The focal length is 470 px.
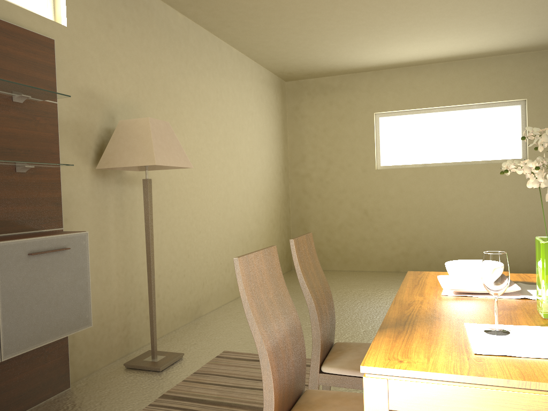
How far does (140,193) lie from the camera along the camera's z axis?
3913 mm

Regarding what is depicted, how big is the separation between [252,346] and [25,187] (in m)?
2.06

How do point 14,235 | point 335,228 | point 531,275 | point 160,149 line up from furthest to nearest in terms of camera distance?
point 335,228 → point 160,149 → point 14,235 → point 531,275

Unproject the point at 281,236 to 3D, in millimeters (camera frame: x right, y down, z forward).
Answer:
(117, 472, 7155)

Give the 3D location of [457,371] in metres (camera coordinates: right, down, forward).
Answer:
(0.42, 0.38, 1.09)

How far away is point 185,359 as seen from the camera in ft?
11.7

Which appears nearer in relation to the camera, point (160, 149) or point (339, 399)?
point (339, 399)

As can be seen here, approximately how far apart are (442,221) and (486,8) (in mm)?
3017

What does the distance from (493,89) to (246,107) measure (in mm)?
3407

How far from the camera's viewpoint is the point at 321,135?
735 centimetres

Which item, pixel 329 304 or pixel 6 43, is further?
pixel 6 43

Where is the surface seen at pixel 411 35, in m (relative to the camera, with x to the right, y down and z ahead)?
(1.59, -1.96, 5.49)

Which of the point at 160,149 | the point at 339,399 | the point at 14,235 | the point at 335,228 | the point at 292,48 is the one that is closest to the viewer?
the point at 339,399

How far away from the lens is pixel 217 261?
5.17m

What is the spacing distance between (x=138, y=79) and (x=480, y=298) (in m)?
3.18

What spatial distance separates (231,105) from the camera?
18.4ft

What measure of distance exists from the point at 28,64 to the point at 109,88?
2.54 feet

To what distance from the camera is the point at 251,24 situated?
4.95 meters

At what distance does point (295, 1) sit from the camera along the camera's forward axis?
4395 mm

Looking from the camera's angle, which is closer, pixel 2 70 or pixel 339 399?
pixel 339 399

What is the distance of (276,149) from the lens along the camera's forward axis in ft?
23.1

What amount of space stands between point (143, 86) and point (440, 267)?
4877mm

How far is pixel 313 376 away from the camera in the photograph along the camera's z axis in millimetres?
2043
